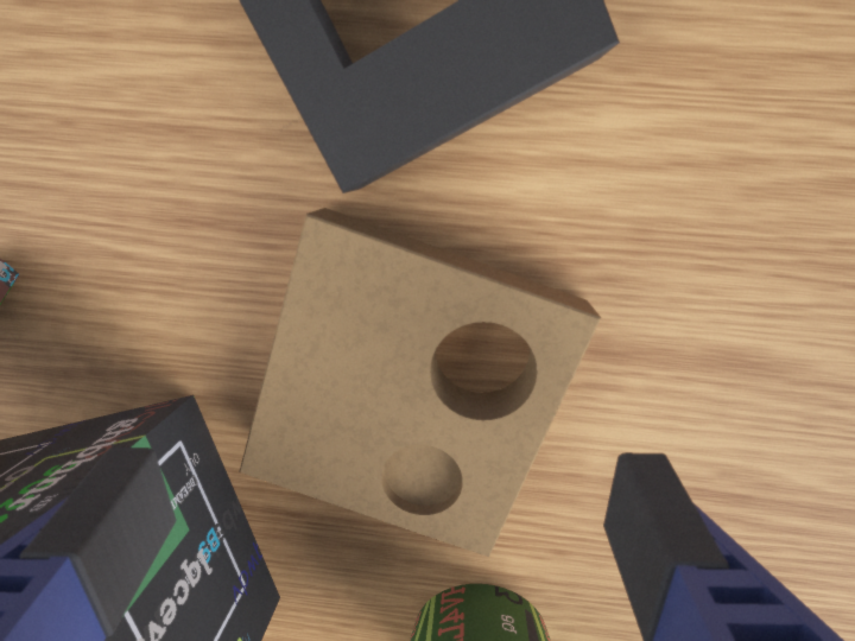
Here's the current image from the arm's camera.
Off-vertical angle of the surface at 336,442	90°
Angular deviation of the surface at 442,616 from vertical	7°
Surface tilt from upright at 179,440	0°
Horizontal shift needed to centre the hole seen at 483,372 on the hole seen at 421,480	3 cm
